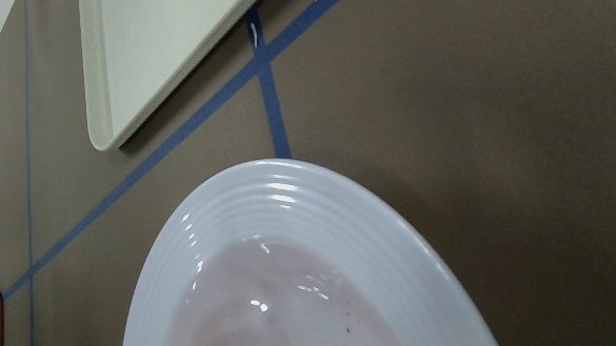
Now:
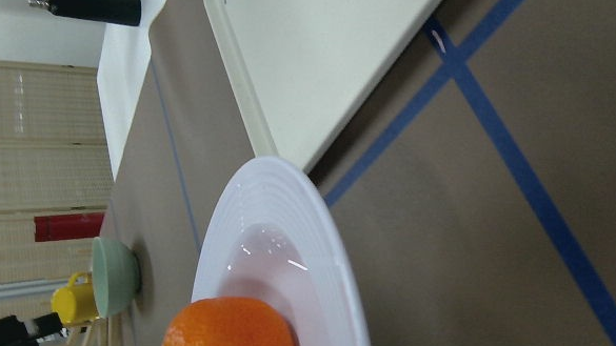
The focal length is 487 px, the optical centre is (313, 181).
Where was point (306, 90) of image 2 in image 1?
[146, 53]
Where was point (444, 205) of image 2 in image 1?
hidden
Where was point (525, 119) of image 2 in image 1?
[300, 128]
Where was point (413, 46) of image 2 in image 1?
[235, 34]
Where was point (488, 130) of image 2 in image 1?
[272, 132]
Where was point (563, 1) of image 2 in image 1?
[347, 26]
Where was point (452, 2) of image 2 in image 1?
[271, 1]
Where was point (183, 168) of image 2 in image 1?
[31, 105]
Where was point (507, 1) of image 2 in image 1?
[309, 13]
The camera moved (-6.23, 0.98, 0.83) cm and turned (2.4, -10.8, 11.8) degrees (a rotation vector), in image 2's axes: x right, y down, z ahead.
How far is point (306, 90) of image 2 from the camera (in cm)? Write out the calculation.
Same point in image 1: (146, 53)
Lens distortion: small
Corrected for the turn = (146, 53) rotated by (-2.4, 10.8, -11.8) degrees = (225, 106)
Shift in x = 225 − 306 = -81 px
Pixels from centre = 225 − 313 = -88 px
Depth = (focal length × move right − pixels from centre × move ahead) ÷ shift = (487 × (-6.23) − (-88) × 0.83) ÷ (-81) = (-3034.01 − (-73.04)) ÷ (-81) = -2960.97 ÷ (-81) = 36.6 cm
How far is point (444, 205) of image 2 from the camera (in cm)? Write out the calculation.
Same point in image 1: hidden, so can't triangulate
Depth ≈ 25.8 cm
